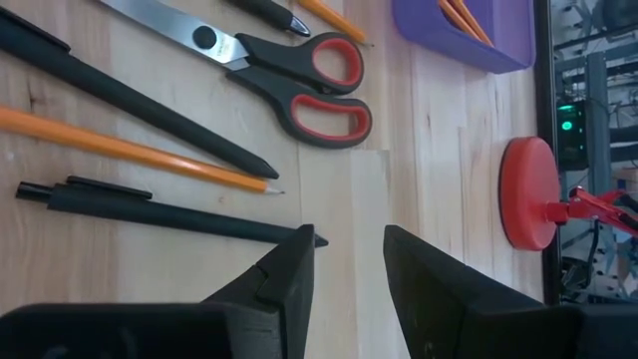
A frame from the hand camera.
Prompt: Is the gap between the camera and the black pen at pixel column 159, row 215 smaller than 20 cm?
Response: Yes.

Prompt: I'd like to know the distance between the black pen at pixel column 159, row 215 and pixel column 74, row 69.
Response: Roughly 6.4 cm.

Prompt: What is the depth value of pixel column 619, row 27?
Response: Roughly 262.5 cm.

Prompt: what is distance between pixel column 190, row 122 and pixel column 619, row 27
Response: Roughly 372.1 cm.

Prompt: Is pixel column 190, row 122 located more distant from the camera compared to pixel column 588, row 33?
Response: No.

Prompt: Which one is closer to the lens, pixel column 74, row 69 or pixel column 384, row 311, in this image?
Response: Pixel column 74, row 69.

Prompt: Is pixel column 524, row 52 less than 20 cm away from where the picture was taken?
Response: No.

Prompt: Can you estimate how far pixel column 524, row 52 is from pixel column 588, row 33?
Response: Roughly 358.2 cm.

